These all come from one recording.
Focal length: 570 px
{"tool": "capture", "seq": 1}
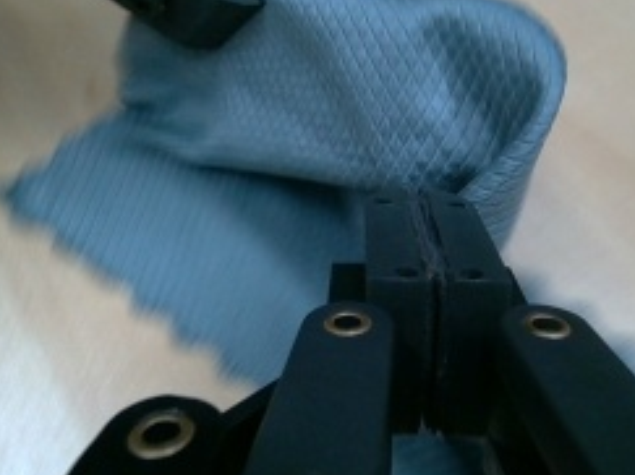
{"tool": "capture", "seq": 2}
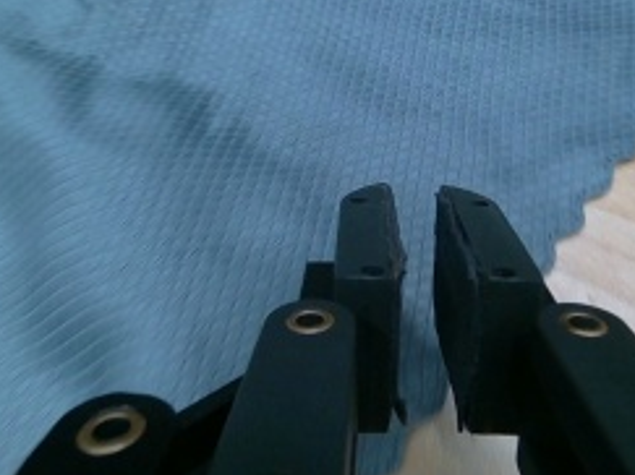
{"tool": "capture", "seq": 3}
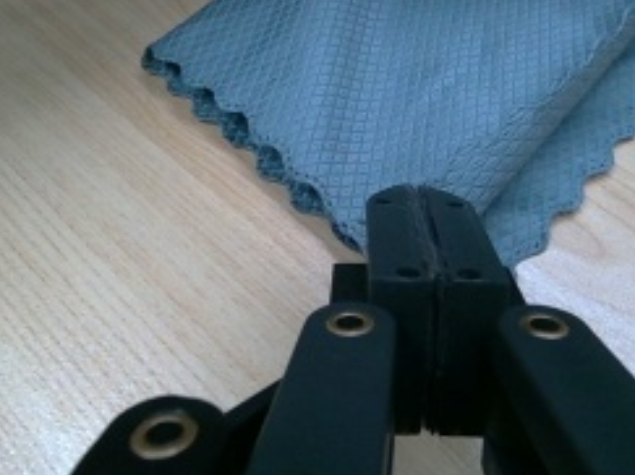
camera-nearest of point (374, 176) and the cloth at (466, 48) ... Point (374, 176)
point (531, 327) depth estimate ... 6.7cm
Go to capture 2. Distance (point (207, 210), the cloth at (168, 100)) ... 3.7cm
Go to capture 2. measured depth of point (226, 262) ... 11.0cm
